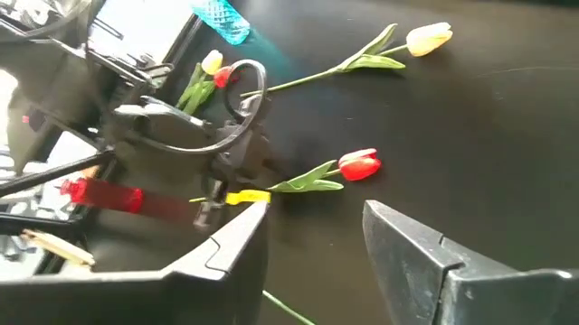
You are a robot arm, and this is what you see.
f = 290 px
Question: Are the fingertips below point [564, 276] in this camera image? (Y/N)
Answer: N.

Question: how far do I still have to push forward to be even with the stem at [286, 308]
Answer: The gripper's remaining advance to be level with the stem at [286, 308] is 18.1 centimetres.

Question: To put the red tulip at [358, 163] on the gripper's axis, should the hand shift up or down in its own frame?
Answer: To aim directly at the red tulip at [358, 163], the end effector must shift, in its own frame, down.

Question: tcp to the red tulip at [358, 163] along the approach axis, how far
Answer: Ignoring sideways offset, the red tulip at [358, 163] is ahead of the fingertips along the gripper's axis by 22.3 centimetres.

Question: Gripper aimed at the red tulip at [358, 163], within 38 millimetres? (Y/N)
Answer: N

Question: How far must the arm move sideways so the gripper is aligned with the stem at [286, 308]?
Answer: The left-right offset of the stem at [286, 308] with respect to the end effector is 2.2 centimetres left.

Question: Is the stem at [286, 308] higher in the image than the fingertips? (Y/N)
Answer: N.

